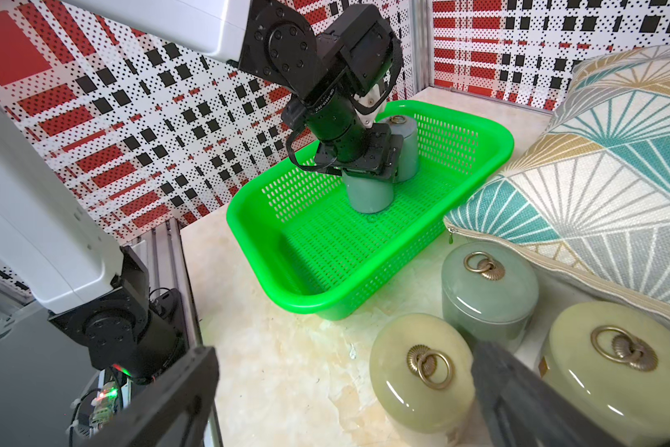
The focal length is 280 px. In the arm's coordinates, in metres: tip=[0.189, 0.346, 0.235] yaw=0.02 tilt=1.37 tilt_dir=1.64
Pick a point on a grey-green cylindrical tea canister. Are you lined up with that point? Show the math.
Grey-green cylindrical tea canister: at (370, 198)
Where the gripper would land if lowered straight down: below the image
Error right in the image ~ 0.008 m
Error up in the image ~ 0.313 m
Image right, in the arm's axes = (cos(yaw), sin(yaw)) = (cos(0.02), sin(0.02)) = (1.000, 0.020)
Image up, in the arm's axes = (-sin(yaw), cos(yaw)) = (-0.020, 1.000)
Move = error right * image right + error up * image up = 0.008 * (1.000, 0.020) + 0.313 * (-0.020, 1.000) = (0.002, 0.313) m
New position = tip + move = (0.189, 0.346) + (0.002, 0.313) = (0.191, 0.659) m
Length of the move = sqrt(0.002**2 + 0.313**2) = 0.313 m
Lined up (within 0.02 m)? 0.313 >= 0.02, so no
